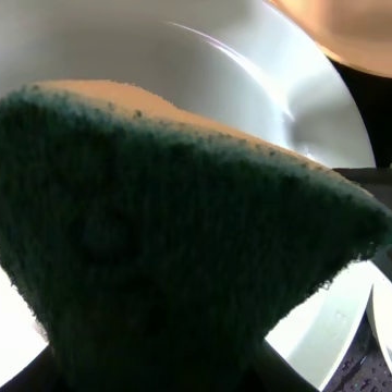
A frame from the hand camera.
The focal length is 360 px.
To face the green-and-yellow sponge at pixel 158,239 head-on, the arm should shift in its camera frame up.
